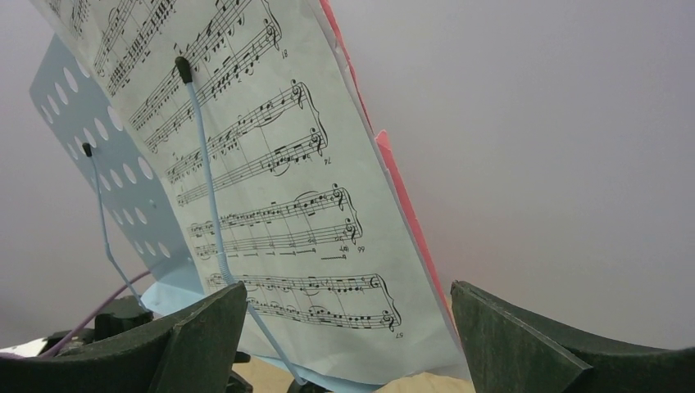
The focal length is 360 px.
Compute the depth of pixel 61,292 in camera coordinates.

76.0 cm

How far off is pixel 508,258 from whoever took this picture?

59.9 cm

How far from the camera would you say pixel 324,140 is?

15.3 cm

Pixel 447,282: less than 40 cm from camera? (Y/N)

N

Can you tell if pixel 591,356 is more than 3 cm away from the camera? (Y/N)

Y

